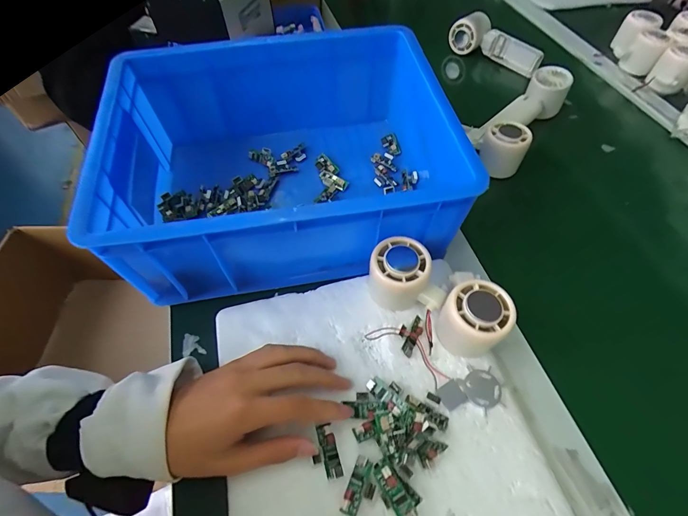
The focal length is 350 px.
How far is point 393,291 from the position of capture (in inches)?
12.54

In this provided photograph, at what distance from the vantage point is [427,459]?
27.2 centimetres

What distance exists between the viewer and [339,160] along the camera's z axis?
1.518 feet

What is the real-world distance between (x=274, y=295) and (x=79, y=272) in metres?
1.034

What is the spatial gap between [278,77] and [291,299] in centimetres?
25.9

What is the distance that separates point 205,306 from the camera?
35.9cm

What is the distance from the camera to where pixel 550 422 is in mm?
308

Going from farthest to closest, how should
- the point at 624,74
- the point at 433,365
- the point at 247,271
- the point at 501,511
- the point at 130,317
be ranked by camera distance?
the point at 130,317, the point at 624,74, the point at 247,271, the point at 433,365, the point at 501,511

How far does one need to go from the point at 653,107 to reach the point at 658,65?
0.071 meters

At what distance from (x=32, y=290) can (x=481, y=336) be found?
1.357m

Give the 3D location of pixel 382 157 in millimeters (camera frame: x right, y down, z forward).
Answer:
(50, -132, 456)

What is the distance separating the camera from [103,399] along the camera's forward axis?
26.2 centimetres

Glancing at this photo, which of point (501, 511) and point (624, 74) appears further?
point (624, 74)

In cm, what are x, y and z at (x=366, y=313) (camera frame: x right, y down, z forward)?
(2.2, 5.6, 35.0)

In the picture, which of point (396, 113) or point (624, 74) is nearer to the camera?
point (396, 113)

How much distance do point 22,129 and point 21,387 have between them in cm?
137.9

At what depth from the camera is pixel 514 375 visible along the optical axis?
0.331 m

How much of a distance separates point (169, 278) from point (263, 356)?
0.121 metres

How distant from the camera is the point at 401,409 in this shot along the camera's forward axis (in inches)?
11.30

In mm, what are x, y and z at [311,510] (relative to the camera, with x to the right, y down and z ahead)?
(-24, 189, 259)

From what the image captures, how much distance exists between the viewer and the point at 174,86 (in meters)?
0.386

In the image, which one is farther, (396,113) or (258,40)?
(396,113)

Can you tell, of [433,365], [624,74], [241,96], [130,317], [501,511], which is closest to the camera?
[501,511]
